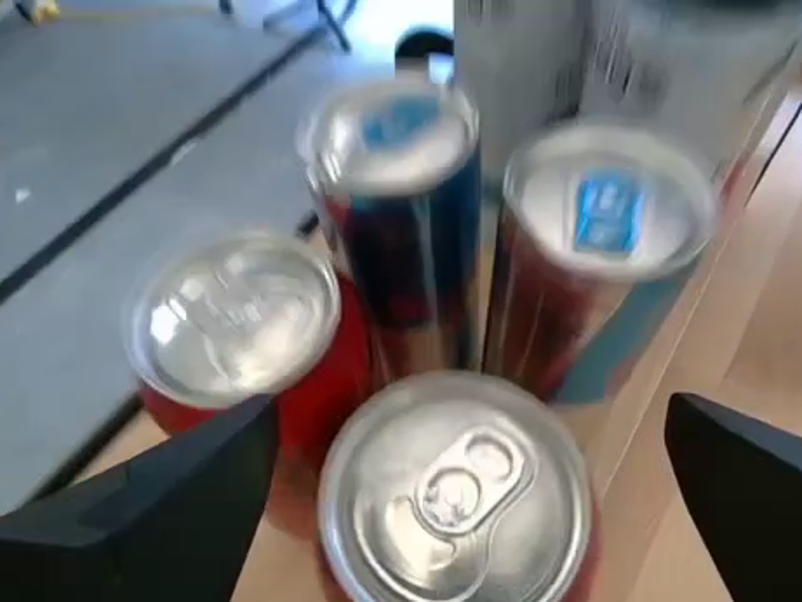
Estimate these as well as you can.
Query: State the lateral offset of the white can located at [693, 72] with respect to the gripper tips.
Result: Right: 7.0 centimeters
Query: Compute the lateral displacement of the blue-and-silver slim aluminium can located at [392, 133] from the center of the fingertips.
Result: Left: 1.7 centimeters
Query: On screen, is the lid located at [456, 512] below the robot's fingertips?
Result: Yes
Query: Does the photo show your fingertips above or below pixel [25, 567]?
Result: Above
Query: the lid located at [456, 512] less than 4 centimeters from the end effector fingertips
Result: Yes
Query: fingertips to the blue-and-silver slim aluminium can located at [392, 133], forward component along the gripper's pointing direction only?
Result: 7.4 centimeters
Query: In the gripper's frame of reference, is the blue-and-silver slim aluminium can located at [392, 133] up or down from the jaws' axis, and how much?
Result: Up: 5.1 centimeters
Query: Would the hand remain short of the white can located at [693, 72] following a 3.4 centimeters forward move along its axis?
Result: Yes
